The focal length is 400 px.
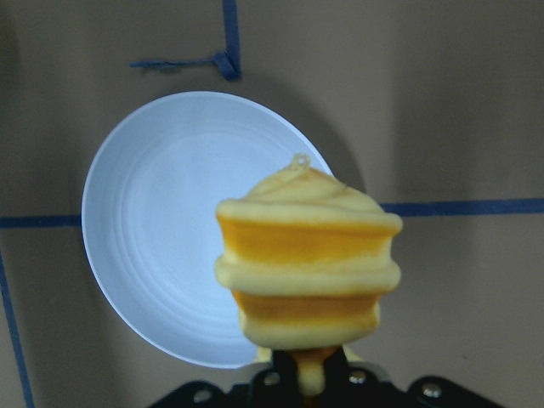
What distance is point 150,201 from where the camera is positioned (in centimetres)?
31.0

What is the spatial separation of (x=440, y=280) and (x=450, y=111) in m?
0.12

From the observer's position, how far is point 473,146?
255mm

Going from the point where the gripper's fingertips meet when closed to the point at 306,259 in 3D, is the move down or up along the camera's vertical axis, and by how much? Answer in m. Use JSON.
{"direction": "up", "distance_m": 0.042}

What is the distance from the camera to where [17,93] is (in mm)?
318

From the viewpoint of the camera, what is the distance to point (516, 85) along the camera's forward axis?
0.798 ft

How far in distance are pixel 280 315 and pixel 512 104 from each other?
21.9cm

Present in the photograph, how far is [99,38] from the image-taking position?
0.29 meters

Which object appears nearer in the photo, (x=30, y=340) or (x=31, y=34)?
(x=31, y=34)

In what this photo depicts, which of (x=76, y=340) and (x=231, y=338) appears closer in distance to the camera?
(x=231, y=338)

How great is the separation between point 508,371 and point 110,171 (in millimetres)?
323

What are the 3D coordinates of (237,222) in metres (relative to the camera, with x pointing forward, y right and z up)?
(0.114, -0.010, -0.005)

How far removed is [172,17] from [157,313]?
22.4 centimetres

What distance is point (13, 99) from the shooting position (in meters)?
0.32

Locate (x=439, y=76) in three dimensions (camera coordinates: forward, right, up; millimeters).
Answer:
(251, 106, 81)

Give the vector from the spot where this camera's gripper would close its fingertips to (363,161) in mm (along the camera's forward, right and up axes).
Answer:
(111, 50, 87)

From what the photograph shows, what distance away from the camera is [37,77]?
312 mm

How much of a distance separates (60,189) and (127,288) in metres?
0.10

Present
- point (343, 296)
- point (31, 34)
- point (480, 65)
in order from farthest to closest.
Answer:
point (31, 34), point (480, 65), point (343, 296)

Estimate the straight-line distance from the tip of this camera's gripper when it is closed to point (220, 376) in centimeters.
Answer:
20.5

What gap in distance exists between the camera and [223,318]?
1.045 feet

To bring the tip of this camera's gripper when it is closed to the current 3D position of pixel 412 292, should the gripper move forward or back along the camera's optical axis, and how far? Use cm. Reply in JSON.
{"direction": "forward", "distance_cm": 12.2}

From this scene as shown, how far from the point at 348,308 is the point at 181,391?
0.169ft

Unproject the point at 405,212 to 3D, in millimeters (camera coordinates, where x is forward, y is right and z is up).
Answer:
(272, 90, -6)

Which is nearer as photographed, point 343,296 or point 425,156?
point 343,296

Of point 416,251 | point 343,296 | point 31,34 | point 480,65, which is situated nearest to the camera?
point 343,296

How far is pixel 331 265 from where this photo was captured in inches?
4.38
